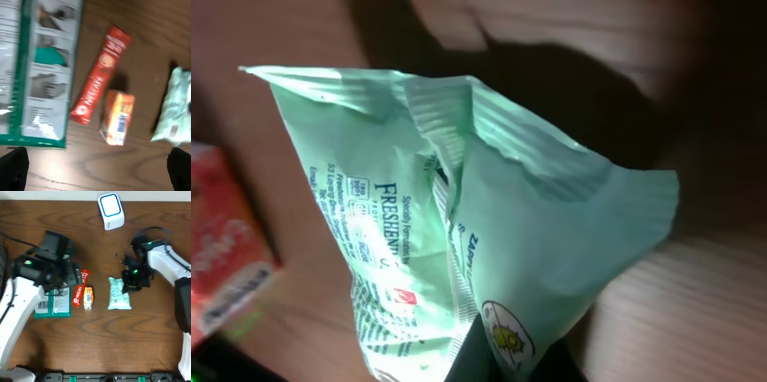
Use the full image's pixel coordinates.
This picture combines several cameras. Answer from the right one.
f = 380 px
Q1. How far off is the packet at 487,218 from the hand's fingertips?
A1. ~1.7 in.

